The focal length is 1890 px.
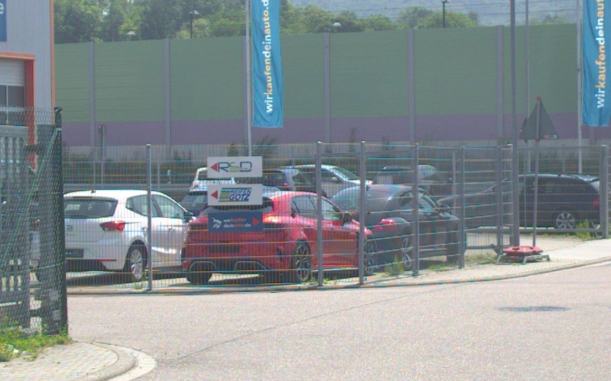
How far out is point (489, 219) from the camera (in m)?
33.1

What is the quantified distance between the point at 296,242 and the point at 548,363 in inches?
495

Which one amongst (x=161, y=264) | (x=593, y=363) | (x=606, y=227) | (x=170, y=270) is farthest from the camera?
(x=606, y=227)

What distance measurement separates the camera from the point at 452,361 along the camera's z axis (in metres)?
15.4

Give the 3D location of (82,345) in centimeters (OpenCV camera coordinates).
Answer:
(-196, 135, 1656)

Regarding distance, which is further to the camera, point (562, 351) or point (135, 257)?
point (135, 257)

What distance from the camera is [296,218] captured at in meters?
27.8

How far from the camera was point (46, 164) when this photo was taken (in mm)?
17024

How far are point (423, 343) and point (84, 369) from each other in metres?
3.94

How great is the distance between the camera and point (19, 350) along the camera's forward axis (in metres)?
14.8

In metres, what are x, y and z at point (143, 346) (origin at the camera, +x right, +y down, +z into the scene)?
(-1.45, 1.40, 17.01)

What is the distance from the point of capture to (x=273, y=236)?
91.1ft

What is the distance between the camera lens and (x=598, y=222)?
4388cm

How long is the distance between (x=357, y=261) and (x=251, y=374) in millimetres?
15559

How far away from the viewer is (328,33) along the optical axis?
7961 cm

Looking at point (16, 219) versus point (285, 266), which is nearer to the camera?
point (16, 219)

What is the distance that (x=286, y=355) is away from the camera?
51.8 ft

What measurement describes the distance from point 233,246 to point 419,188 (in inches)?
130

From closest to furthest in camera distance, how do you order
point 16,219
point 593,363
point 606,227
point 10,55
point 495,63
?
point 593,363
point 16,219
point 606,227
point 10,55
point 495,63

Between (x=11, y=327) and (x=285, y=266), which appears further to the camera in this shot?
(x=285, y=266)

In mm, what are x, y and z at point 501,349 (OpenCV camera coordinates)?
(1693, 1373, 16419)

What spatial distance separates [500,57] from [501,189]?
43258 millimetres

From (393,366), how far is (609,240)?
27.1 metres
